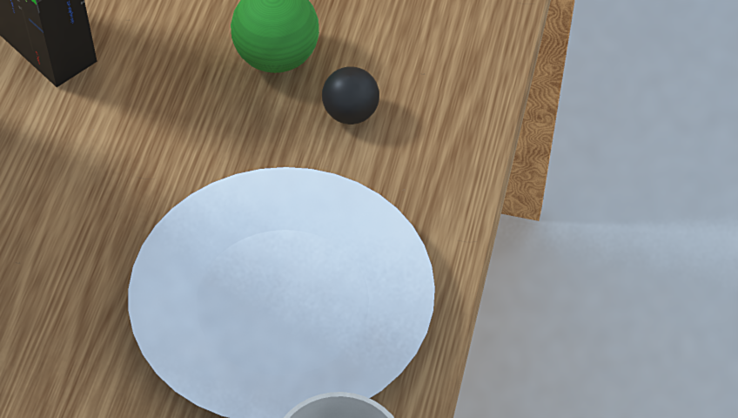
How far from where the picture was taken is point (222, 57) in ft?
3.901

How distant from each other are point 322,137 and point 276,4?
0.338ft

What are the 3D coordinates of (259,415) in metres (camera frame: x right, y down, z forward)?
(-0.070, 0.132, 0.984)

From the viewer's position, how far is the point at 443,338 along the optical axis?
104.0 cm

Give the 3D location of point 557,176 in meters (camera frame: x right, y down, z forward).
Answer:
(0.232, -0.040, 1.892)

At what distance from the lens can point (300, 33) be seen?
3.728 feet

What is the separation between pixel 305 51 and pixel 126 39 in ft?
0.496

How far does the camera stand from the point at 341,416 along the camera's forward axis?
0.940 metres

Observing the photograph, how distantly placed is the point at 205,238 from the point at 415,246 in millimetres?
147

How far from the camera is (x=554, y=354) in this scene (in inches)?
68.55

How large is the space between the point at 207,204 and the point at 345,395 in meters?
0.225

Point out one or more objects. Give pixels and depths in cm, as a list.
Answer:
- plate (280,292): 105.6 cm

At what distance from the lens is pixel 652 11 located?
2056 millimetres

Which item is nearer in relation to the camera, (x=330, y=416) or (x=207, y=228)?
(x=330, y=416)

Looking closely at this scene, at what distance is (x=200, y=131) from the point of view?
114.5cm

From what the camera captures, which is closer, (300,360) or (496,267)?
(300,360)

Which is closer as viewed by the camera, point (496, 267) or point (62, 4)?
point (62, 4)

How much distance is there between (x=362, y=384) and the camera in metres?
1.000
